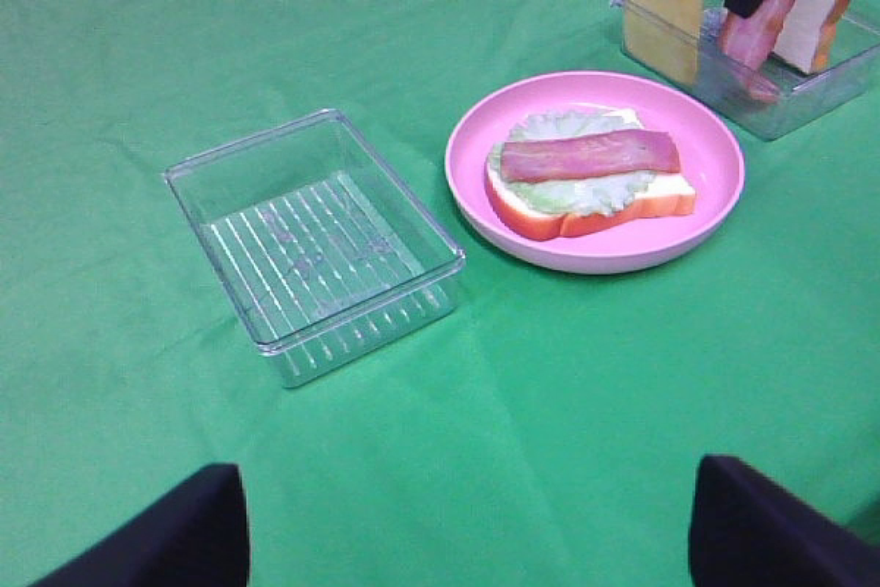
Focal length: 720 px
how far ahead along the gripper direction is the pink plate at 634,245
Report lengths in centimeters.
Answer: 38.0 centimeters
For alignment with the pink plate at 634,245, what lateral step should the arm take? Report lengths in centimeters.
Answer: Right by 12.1 centimeters
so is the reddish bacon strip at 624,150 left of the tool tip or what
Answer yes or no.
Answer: No
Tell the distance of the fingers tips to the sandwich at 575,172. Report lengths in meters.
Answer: 0.419 meters
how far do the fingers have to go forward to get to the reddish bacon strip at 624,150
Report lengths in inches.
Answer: 16.6 inches
